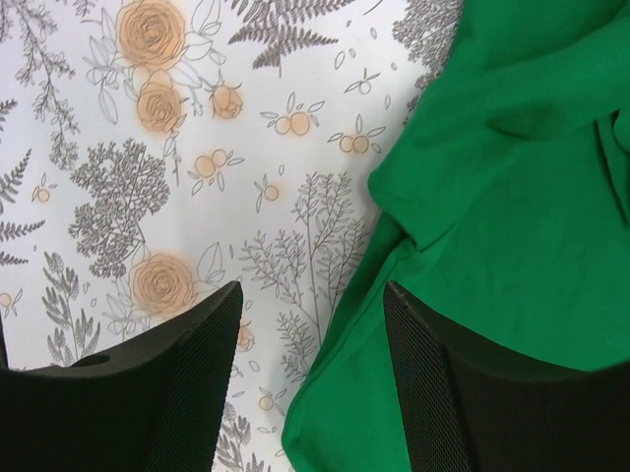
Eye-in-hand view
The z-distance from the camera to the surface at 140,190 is 23cm.
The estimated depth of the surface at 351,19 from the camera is 21cm.
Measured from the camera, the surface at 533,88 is 17cm away.
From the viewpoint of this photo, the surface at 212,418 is 11cm away.
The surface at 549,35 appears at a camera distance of 20cm.
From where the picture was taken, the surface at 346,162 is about 22cm away.
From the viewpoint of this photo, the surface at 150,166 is 23cm away.
